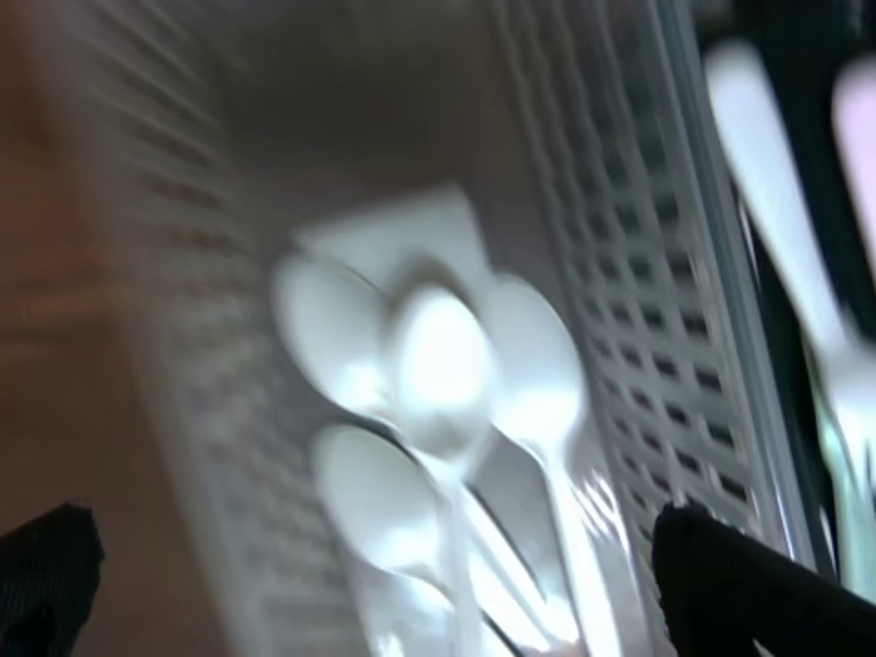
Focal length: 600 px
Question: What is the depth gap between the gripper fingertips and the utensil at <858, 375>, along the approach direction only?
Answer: 11.1 centimeters.

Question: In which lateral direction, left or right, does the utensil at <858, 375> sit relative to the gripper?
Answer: Hmm, right.

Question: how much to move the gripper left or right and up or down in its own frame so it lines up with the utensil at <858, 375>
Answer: It's 17.6 centimeters right and 3.5 centimeters down.

